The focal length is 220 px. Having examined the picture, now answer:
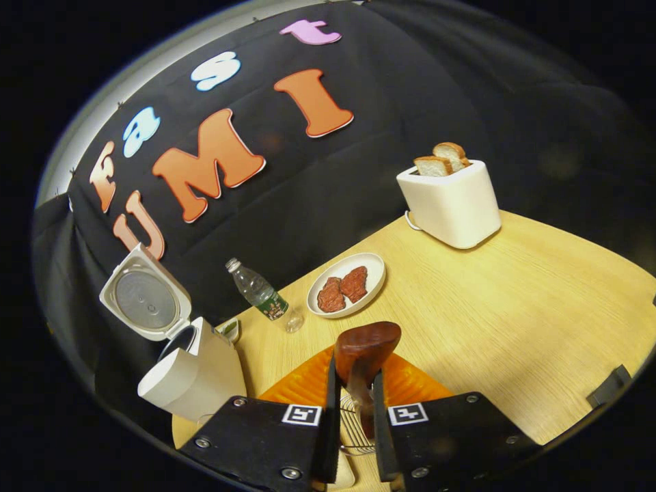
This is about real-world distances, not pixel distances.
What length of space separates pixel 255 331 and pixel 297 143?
2.122 feet

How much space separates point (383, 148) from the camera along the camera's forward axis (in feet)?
2.04

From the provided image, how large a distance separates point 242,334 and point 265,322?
0.339 feet

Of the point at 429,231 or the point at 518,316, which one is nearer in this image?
the point at 518,316

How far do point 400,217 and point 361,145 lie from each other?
295 mm

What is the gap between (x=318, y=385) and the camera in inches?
3.31

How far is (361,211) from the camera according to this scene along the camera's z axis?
2.320 ft

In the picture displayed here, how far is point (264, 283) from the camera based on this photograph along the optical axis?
44.0 cm

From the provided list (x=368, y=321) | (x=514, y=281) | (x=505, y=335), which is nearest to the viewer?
(x=505, y=335)

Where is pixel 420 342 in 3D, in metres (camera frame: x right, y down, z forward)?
(0.129, 0.157, 0.261)

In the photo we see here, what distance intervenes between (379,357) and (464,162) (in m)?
0.36

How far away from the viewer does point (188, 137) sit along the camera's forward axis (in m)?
0.54

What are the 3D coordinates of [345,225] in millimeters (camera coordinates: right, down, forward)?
(58, -76, 722)

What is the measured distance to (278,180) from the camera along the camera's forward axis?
64.1cm

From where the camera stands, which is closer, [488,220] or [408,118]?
[488,220]

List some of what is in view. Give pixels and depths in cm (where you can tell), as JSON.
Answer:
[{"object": "chopstick holder", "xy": [354, 424]}, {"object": "wooden spoon", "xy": [364, 352], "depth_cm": 8.4}]

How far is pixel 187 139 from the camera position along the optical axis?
538 mm

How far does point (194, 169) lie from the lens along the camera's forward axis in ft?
1.92
